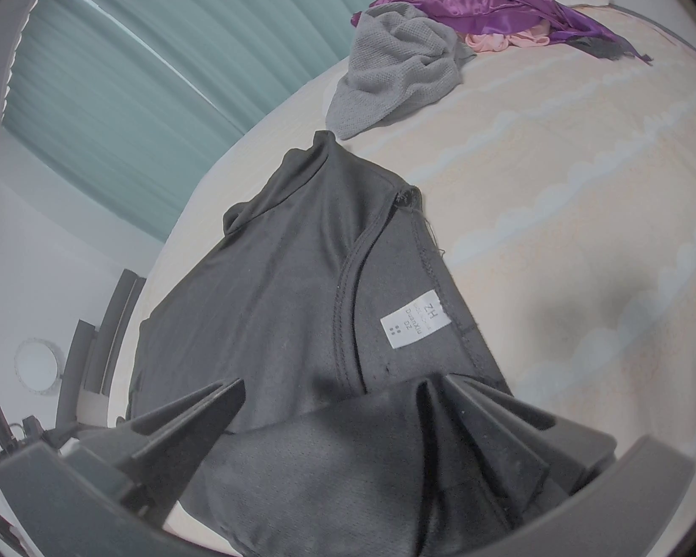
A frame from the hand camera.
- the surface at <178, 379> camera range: 8 inches.
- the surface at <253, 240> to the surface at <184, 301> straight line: 7 inches.
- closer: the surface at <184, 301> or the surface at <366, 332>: The surface at <366, 332>.
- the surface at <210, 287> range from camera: 10 inches.
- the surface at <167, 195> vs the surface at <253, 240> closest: The surface at <253, 240>.
